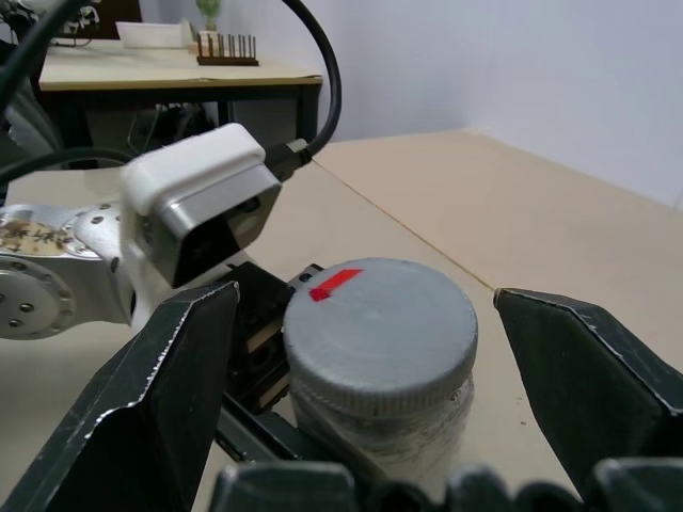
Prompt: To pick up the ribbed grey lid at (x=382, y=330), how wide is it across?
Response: About 4.7 cm.

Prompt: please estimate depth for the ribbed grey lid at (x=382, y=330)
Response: About 10.4 cm.

